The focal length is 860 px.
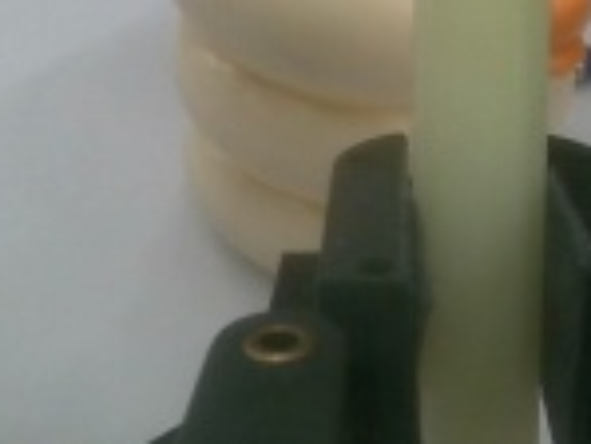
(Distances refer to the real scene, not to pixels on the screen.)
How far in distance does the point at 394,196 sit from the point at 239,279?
148mm

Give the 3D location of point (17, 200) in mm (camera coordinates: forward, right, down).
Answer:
(256, -79, -7)

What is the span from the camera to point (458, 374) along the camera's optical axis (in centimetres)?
9.2

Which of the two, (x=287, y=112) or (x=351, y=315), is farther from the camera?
(x=287, y=112)

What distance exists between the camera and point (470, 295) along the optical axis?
3.55 inches

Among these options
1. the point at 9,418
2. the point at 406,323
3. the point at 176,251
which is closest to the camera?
the point at 406,323

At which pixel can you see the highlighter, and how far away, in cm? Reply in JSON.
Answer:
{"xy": [485, 172], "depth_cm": 8.7}

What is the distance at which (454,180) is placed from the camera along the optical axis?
0.290 feet

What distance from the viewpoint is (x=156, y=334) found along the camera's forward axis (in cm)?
22.5

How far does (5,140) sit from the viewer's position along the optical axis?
0.893 feet

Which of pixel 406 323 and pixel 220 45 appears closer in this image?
pixel 406 323

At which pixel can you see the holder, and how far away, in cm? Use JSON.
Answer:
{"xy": [315, 13], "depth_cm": 16.5}

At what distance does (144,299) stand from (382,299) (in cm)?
16.4

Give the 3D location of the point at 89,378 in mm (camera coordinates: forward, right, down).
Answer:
(217, -49, 37)

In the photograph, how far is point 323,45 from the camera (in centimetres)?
16.7

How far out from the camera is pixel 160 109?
28.3 cm

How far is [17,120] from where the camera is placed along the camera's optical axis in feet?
0.915

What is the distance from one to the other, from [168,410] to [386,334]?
0.472 ft
